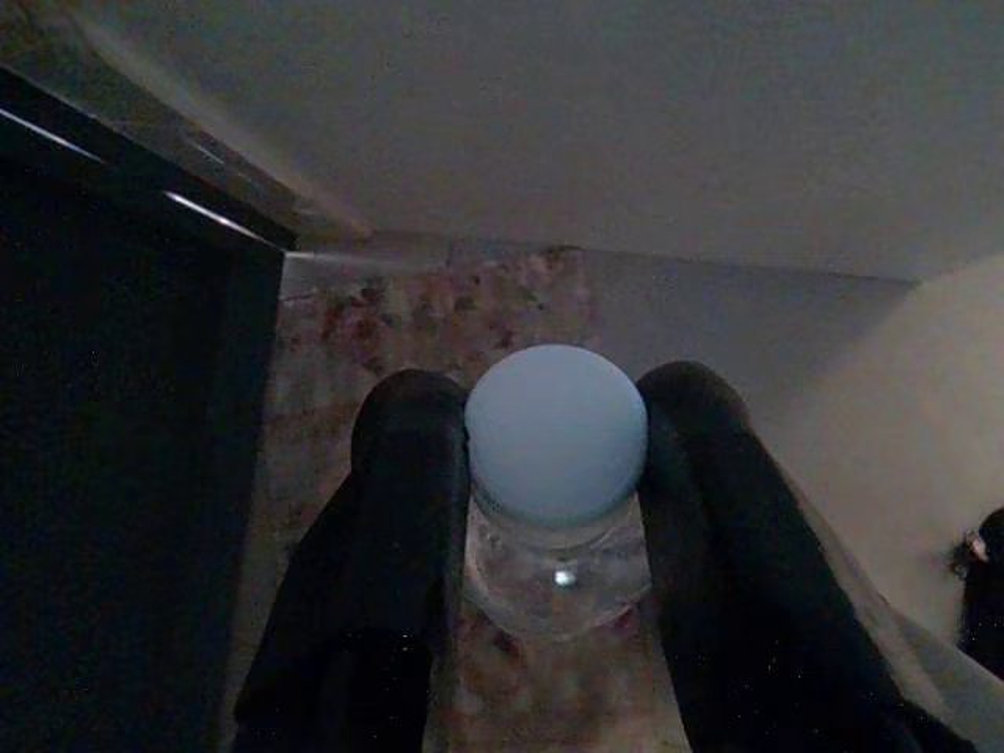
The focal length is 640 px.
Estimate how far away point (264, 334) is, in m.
0.717
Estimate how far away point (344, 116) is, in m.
0.395
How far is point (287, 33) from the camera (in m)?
0.302
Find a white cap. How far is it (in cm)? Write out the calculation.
Pixel: (556, 416)
Endpoints: (469, 436), (645, 436)
Apparent size = 645 - 469 = 176 px
True size: about 2.5 cm
Distance from the camera = focal length * true size / apparent size = 640 * 2.5 / 176 = 9.1 cm
